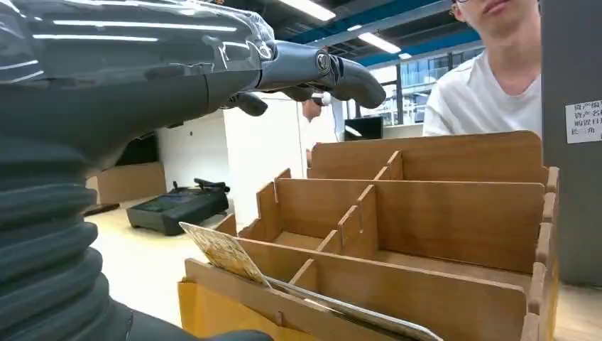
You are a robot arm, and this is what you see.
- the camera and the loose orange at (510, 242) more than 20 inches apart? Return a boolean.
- The camera can't see the loose orange from here.
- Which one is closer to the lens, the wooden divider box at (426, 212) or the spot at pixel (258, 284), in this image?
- Between the wooden divider box at (426, 212) and the spot at pixel (258, 284), the one closer to the camera is the spot at pixel (258, 284).
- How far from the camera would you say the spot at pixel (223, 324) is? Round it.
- Seen from the camera, the spot at pixel (223, 324) lies at a depth of 7 inches.
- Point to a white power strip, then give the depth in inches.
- This photo doesn't show any white power strip.
